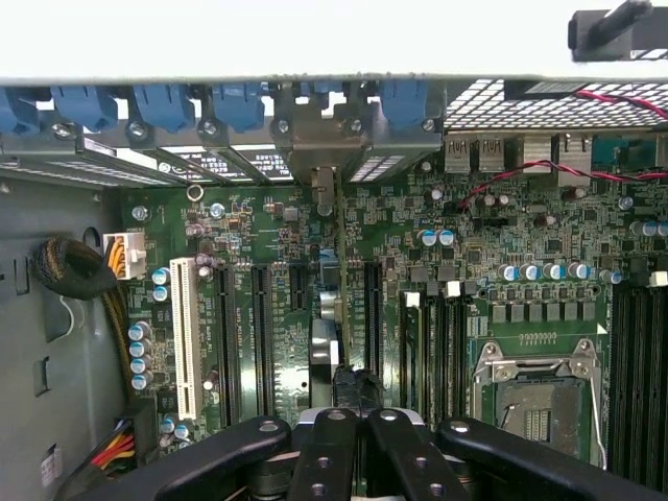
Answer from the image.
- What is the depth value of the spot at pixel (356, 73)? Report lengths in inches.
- 3.0 in
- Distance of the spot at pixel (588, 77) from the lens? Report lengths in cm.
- 7.8 cm
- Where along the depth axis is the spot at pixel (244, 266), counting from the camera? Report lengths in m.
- 0.225 m
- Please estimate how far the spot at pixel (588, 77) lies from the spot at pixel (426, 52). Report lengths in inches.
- 1.3 in
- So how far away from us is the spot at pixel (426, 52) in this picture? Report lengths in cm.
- 7.5 cm
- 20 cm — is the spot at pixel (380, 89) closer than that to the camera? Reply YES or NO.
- YES
